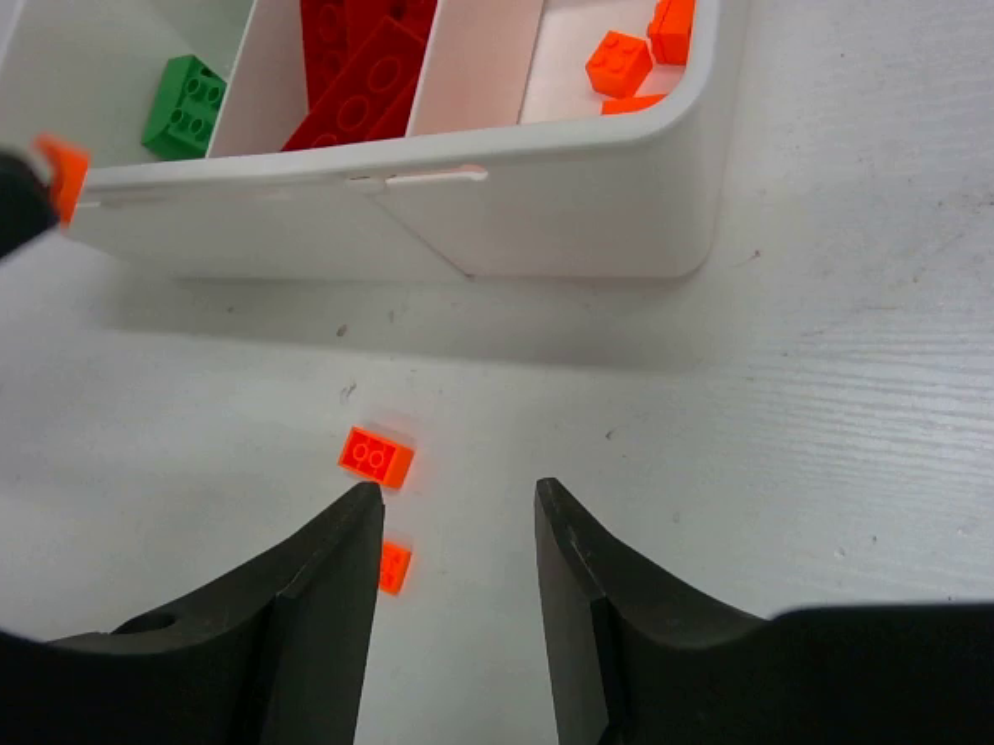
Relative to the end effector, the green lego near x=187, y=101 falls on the left.
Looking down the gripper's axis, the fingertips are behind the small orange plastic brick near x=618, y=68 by 15.2 cm.
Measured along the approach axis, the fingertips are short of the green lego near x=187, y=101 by 23.0 cm.
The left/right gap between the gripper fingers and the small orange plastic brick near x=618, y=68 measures 5.3 cm to the right.
